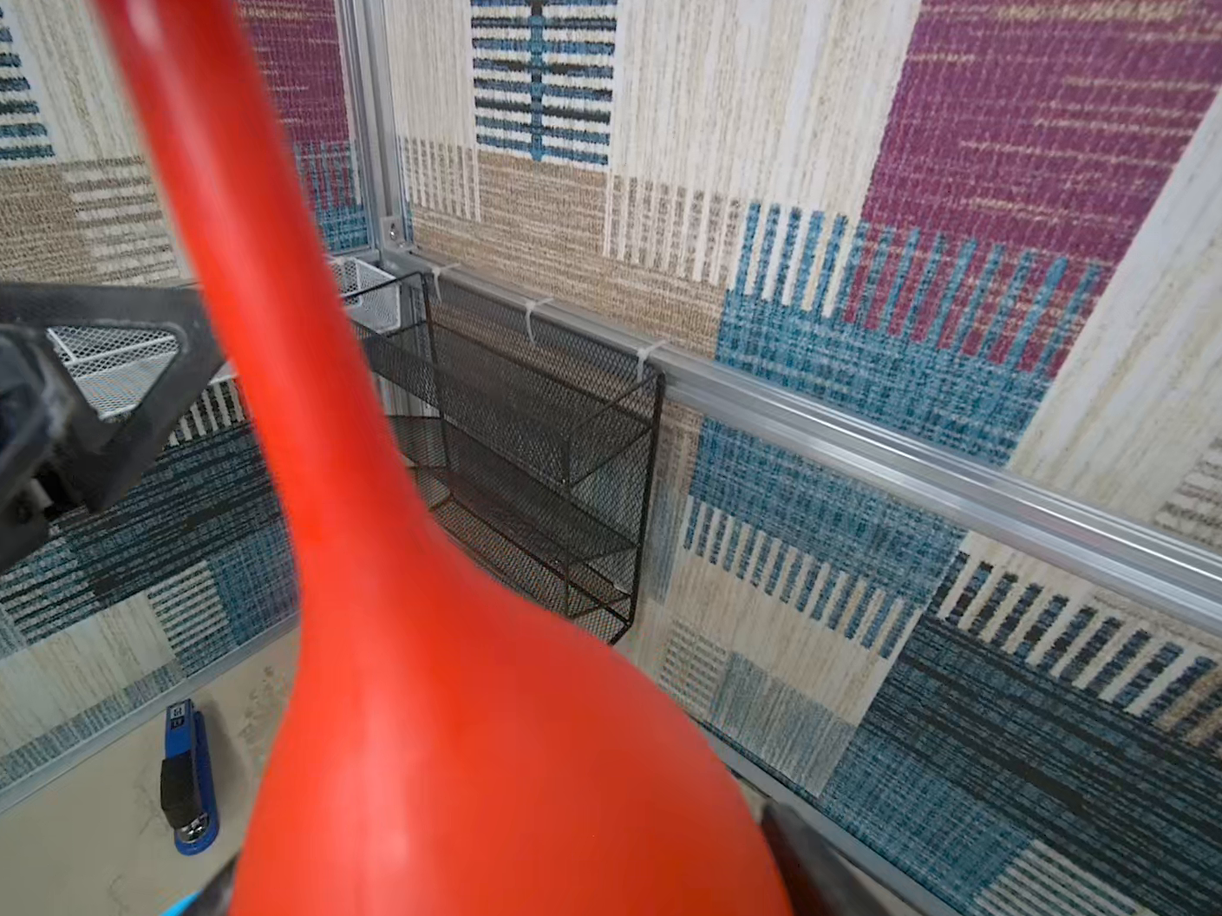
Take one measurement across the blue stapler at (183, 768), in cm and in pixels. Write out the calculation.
Physical span ≈ 14.6 cm
Edges: (174, 704), (195, 854)
Apparent span = √((195 - 174)² + (854 - 704)²) = 151 px
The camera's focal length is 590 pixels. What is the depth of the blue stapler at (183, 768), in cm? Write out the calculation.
Depth = focal length × physical span / apparent span = 590 × 14.6 / 151 = 57.0 cm
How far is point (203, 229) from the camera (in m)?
0.046
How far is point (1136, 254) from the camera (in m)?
0.301
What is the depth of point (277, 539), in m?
0.776
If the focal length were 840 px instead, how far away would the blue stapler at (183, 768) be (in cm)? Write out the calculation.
Depth = focal length × physical span / apparent span = 840 × 14.6 / 151 = 81.2 cm
